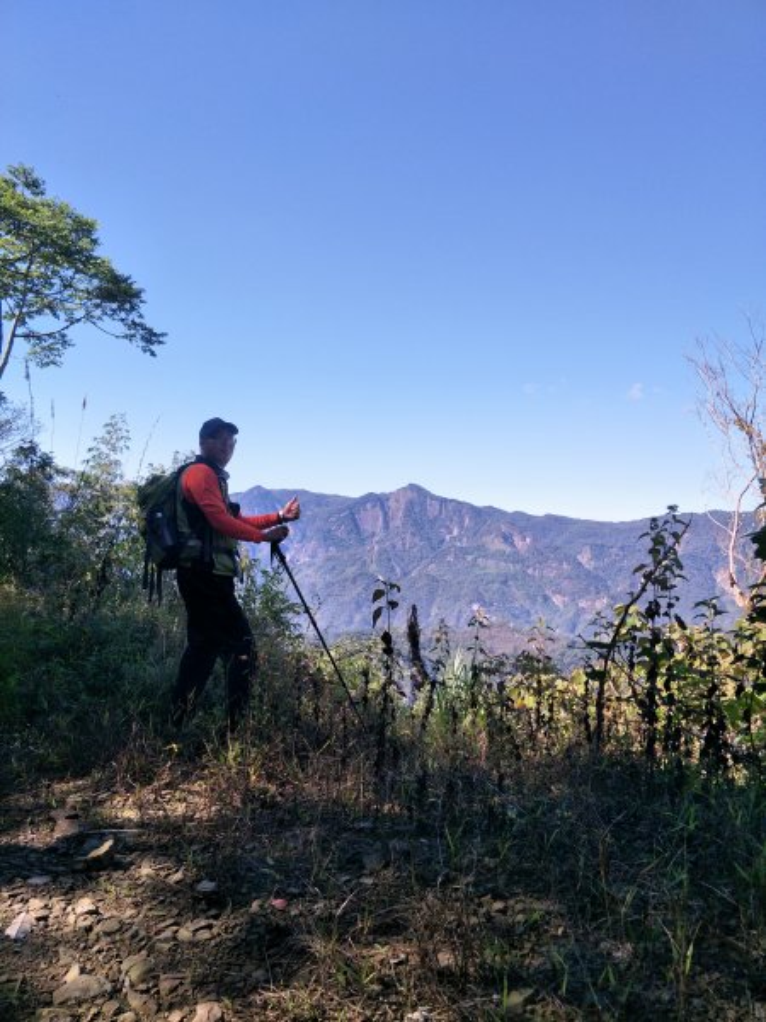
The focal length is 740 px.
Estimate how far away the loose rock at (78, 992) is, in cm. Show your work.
Endpoints: (53, 996), (110, 984)
True size ≈ 19.0 cm
Apparent size = √((110 − 53)² + (996 − 984)²) = 58 px
Depth = focal length × true size ÷ apparent size = 740 × 19.0 ÷ 58 = 242.4 cm
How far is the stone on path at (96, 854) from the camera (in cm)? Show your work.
Endpoints: (83, 863), (115, 840)
True size ≈ 16.9 cm
Apparent size = √((115 − 83)² + (863 − 840)²) = 39 px
Depth = focal length × true size ÷ apparent size = 740 × 16.9 ÷ 39 = 320.7 cm
